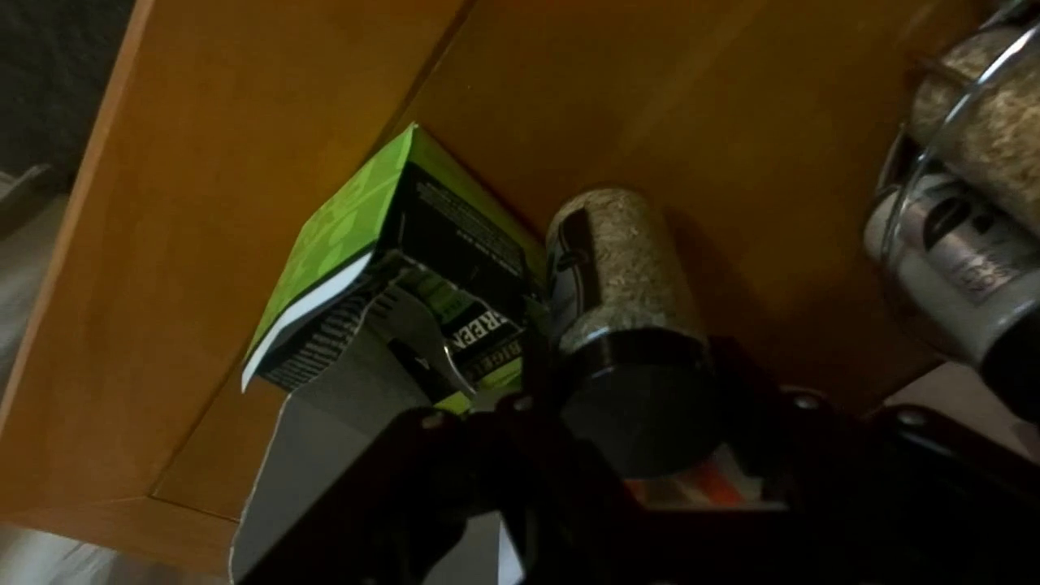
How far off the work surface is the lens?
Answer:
About 212 millimeters.
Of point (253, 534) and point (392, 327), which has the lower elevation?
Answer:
Point (392, 327).
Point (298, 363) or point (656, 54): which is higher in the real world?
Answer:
Point (298, 363).
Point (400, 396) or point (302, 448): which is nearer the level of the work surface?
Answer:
Point (400, 396).
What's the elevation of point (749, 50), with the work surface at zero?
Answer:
About 0 millimeters.
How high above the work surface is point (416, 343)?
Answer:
About 45 millimeters.
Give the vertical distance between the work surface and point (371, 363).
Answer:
About 49 millimeters.
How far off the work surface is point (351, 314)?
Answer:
About 81 millimeters.
